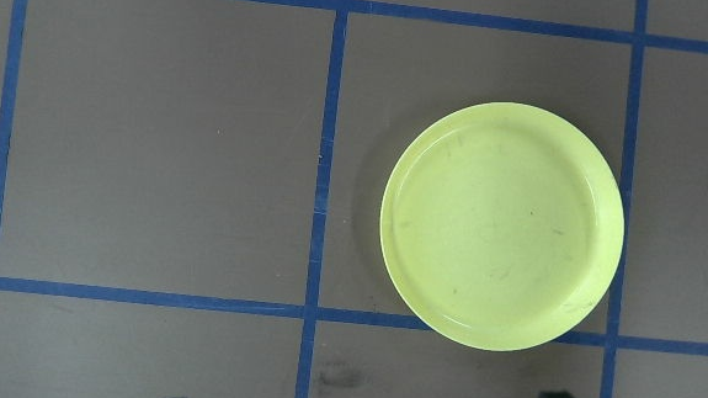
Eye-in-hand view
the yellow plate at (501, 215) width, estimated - 18.3cm
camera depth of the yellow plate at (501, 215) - 43.6cm
